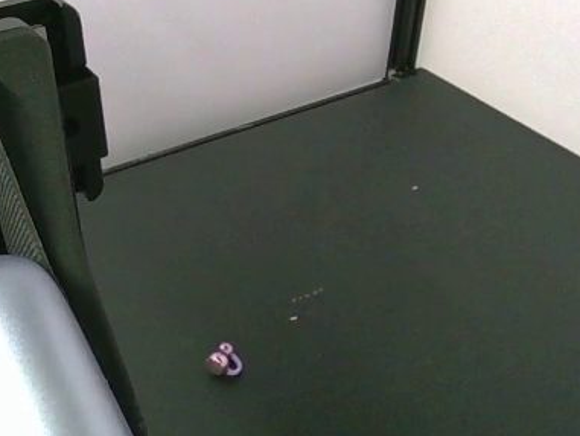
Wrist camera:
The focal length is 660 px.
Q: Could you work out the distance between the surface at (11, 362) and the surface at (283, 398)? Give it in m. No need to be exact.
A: 0.42 m
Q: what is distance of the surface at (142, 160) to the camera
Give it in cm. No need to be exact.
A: 74 cm
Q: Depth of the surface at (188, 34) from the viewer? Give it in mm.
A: 742 mm
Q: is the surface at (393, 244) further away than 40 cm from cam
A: yes
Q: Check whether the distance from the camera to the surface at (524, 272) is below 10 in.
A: no
